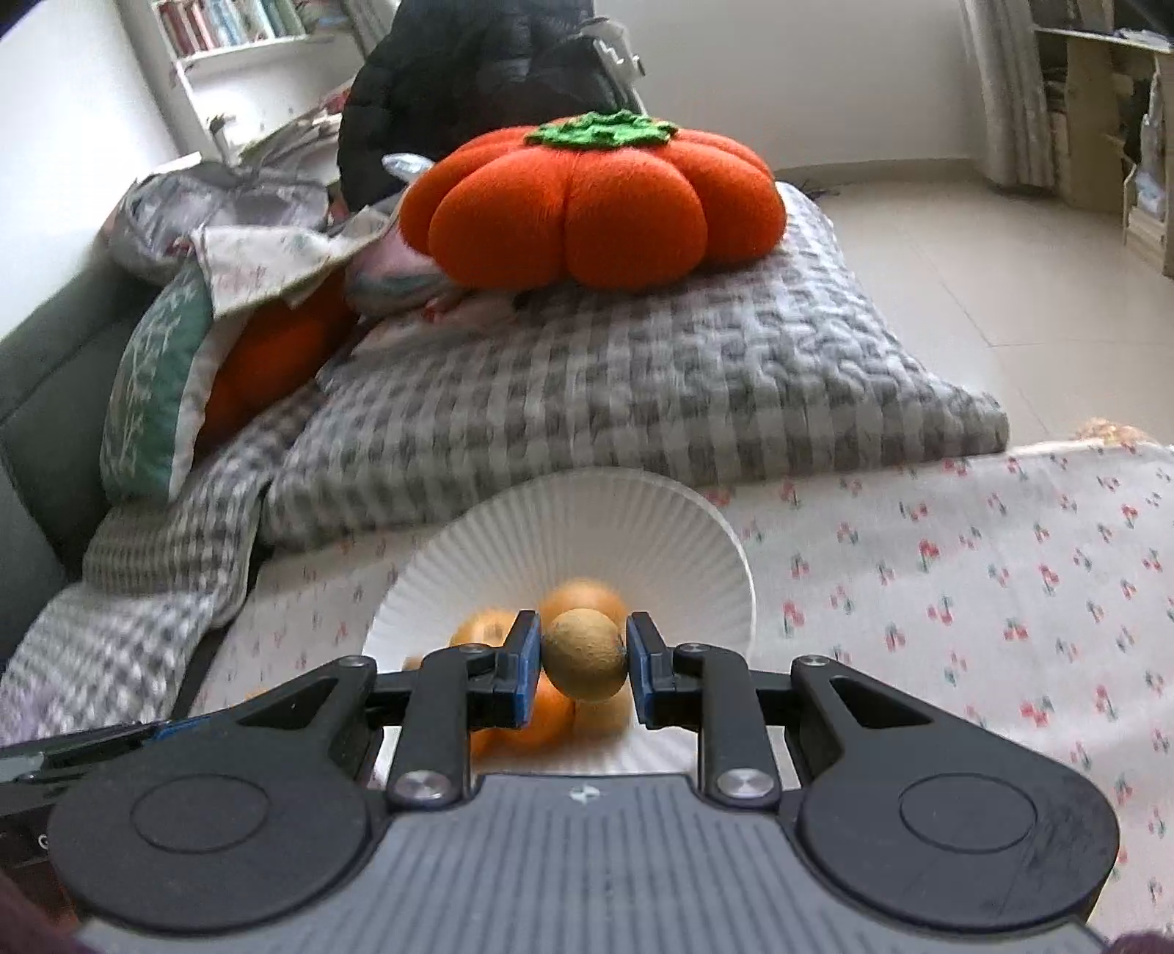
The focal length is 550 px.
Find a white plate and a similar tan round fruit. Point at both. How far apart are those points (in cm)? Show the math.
White plate: at (637, 531), depth: about 29.6 cm
Similar tan round fruit: at (585, 657), depth: about 12.5 cm
Offset in the image plane: about 3.6 cm
Depth offset = 29.6 - 12.5 = 17.1 cm
Distance = sqrt(offset in the image plane^2 + depth offset^2) = sqrt(3.6^2 + 17.1^2) = 17.5 cm
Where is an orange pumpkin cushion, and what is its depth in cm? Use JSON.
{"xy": [625, 200], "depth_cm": 35.9}
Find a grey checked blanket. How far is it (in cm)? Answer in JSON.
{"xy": [768, 369], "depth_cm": 32.0}
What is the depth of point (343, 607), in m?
0.381
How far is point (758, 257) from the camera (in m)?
0.423
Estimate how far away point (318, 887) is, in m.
0.037
